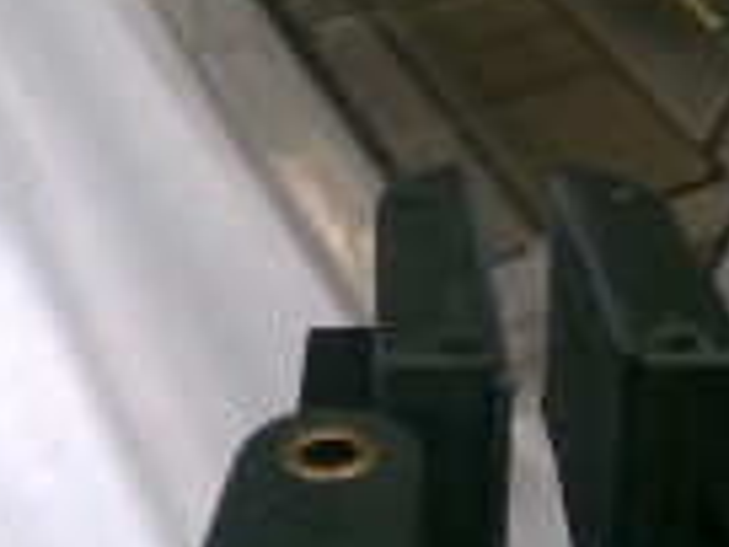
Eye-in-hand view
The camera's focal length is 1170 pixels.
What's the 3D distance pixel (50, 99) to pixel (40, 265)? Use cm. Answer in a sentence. The actual distance between pixel (50, 99) and pixel (40, 265) is close to 4.2 centimetres.
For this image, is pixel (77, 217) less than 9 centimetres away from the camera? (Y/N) N
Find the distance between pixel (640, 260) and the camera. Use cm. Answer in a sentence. The estimated depth of pixel (640, 260) from the camera is 8.5 centimetres.
